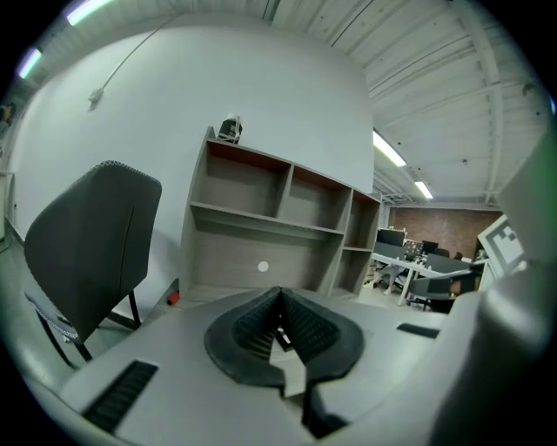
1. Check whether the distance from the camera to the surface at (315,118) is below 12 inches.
nope
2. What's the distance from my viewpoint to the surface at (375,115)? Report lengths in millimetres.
approximately 1455 millimetres
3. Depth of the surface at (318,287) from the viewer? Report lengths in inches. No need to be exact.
approximately 25 inches
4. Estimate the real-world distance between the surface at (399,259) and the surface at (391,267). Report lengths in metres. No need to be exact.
approximately 0.53 metres
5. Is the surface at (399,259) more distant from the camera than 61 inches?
yep
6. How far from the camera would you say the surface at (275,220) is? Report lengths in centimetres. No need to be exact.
approximately 44 centimetres
